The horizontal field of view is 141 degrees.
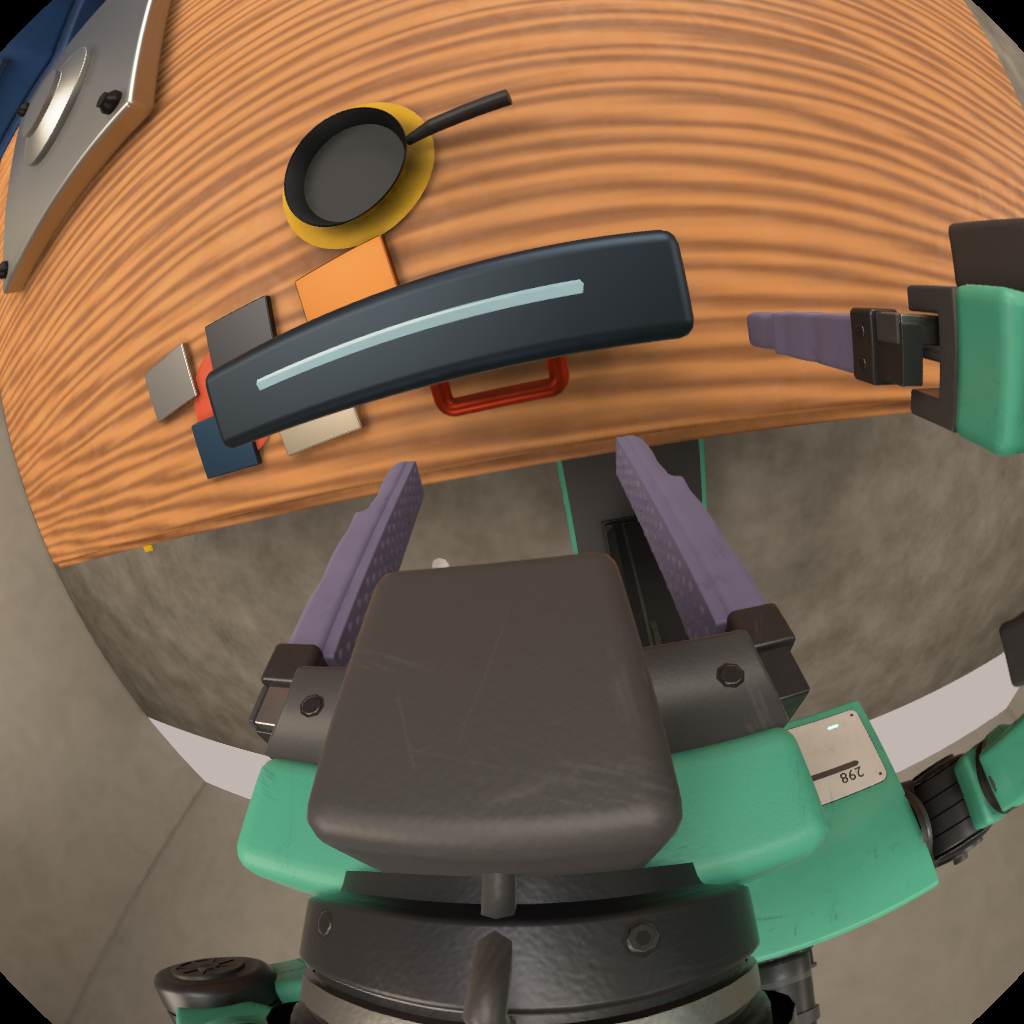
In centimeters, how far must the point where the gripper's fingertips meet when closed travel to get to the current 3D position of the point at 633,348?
36.3

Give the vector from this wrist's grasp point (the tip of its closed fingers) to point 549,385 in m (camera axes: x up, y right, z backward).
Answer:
(0.103, 0.034, -0.217)

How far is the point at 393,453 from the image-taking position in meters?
0.543

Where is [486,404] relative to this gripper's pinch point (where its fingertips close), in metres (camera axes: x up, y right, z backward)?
(0.087, -0.027, -0.232)

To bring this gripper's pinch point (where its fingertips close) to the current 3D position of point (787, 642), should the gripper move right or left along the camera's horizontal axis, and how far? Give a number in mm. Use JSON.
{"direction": "right", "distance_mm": 52}

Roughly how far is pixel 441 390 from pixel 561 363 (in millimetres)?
121

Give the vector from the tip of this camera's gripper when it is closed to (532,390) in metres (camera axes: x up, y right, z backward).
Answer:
(0.099, 0.018, -0.221)

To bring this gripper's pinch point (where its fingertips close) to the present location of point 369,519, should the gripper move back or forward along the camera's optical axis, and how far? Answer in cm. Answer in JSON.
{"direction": "back", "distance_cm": 4.0}

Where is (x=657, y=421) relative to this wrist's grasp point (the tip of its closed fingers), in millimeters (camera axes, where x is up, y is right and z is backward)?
(93, 178, -315)

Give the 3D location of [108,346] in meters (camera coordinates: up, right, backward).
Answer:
(0.345, -0.841, -0.520)

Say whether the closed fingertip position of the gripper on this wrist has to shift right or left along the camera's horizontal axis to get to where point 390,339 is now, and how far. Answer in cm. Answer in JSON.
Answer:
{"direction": "left", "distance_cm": 5.6}

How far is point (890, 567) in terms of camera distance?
129.2 centimetres

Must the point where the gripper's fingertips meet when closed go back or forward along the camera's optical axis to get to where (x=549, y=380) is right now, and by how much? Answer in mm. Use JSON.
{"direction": "forward", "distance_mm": 218}

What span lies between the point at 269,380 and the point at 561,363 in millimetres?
268

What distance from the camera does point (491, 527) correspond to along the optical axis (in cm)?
144.6

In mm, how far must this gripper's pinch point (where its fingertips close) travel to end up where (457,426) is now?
369

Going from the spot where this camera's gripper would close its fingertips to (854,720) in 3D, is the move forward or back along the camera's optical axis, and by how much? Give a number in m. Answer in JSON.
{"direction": "forward", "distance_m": 0.085}

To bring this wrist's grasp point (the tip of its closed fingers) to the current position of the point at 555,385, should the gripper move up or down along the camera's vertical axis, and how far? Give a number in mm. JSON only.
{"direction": "up", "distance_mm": 103}

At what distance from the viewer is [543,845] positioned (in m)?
0.023

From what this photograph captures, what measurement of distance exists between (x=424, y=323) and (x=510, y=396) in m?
0.235
